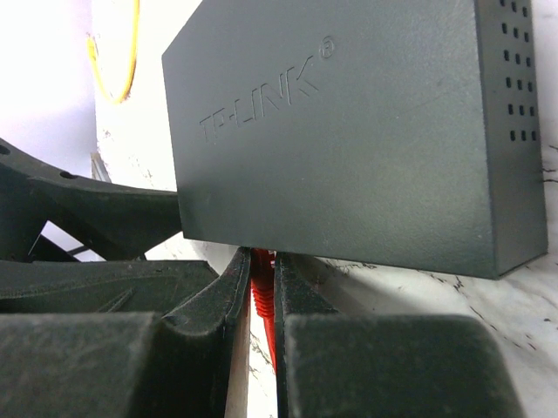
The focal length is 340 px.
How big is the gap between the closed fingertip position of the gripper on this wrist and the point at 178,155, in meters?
0.072

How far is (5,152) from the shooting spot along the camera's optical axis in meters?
0.178

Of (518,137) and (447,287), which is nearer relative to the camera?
(518,137)

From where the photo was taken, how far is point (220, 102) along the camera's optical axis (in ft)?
0.423

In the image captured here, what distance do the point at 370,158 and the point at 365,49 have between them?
0.023 meters

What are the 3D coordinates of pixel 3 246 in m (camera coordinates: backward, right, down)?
(-0.164, -0.135, 0.017)

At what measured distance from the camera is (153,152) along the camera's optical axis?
11.80 inches

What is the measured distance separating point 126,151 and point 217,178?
289 mm

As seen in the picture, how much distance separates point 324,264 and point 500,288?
6.3 centimetres

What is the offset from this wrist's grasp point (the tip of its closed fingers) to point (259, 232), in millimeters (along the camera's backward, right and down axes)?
(28, -2, -12)

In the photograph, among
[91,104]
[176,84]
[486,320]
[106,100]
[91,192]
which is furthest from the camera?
[91,104]

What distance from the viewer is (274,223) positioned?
0.367 ft

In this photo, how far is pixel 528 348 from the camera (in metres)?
0.079

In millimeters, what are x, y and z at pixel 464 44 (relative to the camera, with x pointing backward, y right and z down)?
(-57, 31, -28)

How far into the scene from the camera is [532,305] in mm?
78

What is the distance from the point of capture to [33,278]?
132 millimetres

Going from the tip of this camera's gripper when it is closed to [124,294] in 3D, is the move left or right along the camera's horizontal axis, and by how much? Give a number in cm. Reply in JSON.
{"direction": "left", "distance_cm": 6.2}

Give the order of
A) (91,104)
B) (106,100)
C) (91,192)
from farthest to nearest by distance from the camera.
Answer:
1. (91,104)
2. (106,100)
3. (91,192)

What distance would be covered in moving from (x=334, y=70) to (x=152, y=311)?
133 millimetres

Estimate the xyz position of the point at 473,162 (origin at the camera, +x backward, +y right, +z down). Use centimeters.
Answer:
(-5.9, 3.3, -0.8)

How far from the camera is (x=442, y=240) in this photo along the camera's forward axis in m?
0.065

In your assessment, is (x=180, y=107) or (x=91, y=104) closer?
(x=180, y=107)

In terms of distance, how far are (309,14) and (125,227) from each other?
0.167m

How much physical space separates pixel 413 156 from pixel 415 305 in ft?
0.181

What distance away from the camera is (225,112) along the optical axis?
127mm

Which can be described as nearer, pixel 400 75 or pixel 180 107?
pixel 400 75

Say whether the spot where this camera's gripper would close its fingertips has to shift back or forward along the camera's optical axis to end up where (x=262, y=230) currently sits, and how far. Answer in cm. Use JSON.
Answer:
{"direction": "back", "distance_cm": 3.0}
